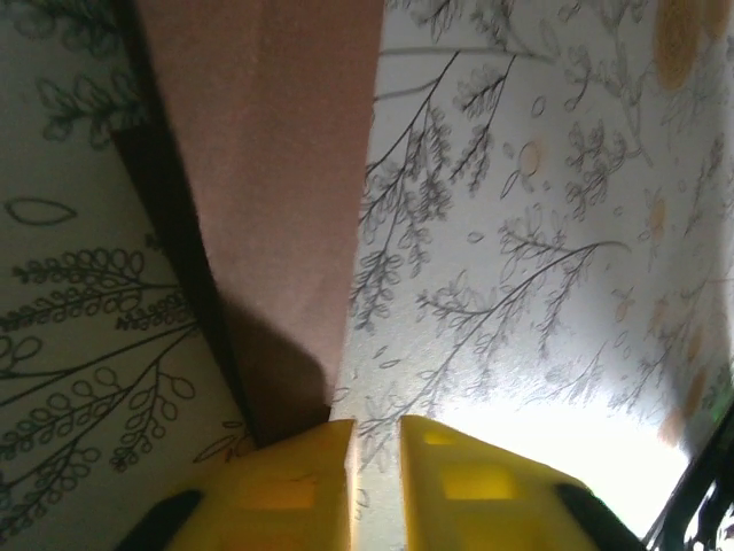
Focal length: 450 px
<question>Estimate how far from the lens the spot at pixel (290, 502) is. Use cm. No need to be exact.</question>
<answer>approximately 7 cm</answer>
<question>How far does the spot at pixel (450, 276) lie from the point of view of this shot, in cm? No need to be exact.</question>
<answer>approximately 11 cm</answer>
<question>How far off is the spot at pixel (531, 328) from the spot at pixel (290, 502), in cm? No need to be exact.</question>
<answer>approximately 9 cm</answer>
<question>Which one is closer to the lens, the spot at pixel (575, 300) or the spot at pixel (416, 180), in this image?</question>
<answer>the spot at pixel (416, 180)</answer>
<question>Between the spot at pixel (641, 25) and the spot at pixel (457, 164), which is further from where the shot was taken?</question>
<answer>the spot at pixel (641, 25)</answer>
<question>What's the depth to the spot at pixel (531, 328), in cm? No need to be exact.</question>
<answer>approximately 14 cm</answer>
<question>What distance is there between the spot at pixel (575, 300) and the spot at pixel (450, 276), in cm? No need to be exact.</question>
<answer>approximately 6 cm</answer>
